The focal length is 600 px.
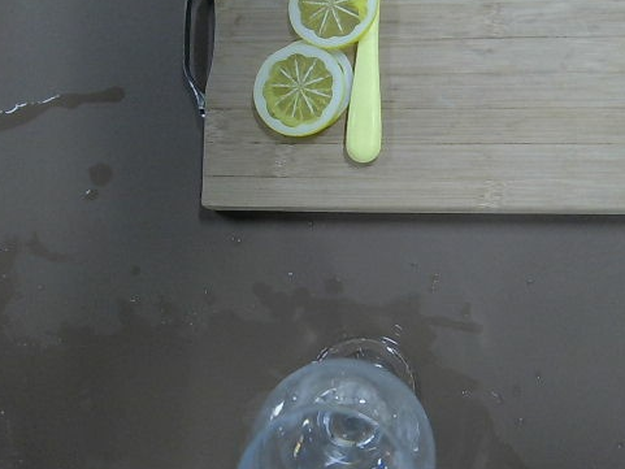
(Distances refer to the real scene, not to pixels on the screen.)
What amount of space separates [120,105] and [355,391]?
0.292 m

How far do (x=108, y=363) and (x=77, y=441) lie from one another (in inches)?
2.26

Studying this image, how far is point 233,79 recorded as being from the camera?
40.1 cm

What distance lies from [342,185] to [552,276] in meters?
0.147

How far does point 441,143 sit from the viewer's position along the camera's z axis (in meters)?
0.378

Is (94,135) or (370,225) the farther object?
(94,135)

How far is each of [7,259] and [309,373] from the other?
0.288 metres

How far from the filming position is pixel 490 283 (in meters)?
0.382

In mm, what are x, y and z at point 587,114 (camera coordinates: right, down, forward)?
(170, -74, 367)

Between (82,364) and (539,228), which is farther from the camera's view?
(82,364)

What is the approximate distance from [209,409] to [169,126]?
19.5 centimetres

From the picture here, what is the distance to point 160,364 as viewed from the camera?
41.1 cm

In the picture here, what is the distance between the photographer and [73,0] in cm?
44.1

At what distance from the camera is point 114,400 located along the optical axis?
414mm

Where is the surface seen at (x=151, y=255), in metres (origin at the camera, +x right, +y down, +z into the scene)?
(-0.110, 0.014, 0.418)

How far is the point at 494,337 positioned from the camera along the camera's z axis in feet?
1.245

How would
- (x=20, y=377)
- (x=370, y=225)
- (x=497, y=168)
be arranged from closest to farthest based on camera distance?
(x=497, y=168) → (x=370, y=225) → (x=20, y=377)

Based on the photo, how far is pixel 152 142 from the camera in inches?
16.69

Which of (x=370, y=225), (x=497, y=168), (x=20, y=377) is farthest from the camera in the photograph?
(x=20, y=377)

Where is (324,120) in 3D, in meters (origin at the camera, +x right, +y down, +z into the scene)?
(0.007, -0.072, 0.381)

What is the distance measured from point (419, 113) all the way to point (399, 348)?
0.499ft

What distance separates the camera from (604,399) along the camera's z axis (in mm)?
367

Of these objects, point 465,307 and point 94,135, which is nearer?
point 465,307
